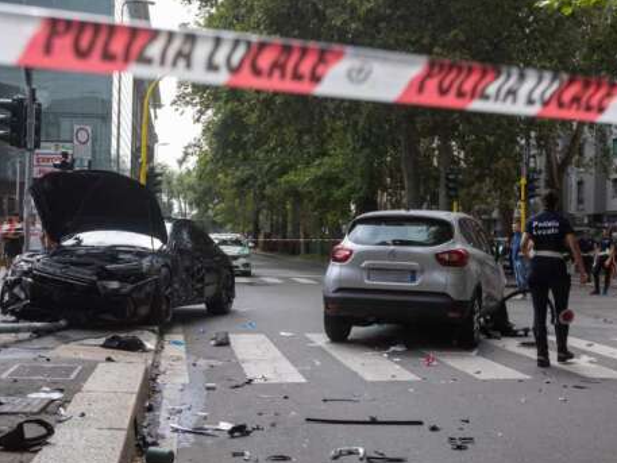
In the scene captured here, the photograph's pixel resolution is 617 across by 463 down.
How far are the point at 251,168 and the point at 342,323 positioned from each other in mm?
36934

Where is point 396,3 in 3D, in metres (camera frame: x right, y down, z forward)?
(2.49, -6.49, 27.99)

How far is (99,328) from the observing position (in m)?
12.1

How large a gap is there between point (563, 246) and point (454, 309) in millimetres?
1454

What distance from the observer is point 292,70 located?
3.81m

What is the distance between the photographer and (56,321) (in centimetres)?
1216

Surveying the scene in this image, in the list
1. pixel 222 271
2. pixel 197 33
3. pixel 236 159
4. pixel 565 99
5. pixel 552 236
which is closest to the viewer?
pixel 197 33

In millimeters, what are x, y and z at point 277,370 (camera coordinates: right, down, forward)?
(-302, 1343, 9523)

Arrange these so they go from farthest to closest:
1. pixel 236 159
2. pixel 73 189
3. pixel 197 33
pixel 236 159, pixel 73 189, pixel 197 33

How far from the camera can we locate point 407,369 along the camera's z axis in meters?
9.69

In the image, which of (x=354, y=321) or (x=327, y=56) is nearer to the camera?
(x=327, y=56)

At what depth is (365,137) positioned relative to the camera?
3187 centimetres

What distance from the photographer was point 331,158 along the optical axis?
142 feet

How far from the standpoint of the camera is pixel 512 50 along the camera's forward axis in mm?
29382

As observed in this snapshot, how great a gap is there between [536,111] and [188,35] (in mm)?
1688

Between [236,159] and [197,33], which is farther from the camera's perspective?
[236,159]

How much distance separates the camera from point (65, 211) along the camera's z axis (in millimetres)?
13120

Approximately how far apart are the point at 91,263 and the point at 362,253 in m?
3.36

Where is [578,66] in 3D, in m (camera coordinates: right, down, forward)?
(9.43, -5.77, 34.79)

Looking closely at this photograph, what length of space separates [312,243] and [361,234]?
53966 millimetres

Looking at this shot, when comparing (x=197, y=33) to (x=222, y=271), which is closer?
(x=197, y=33)

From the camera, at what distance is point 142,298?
12.1 m

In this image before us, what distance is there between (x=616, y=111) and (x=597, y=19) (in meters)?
33.4
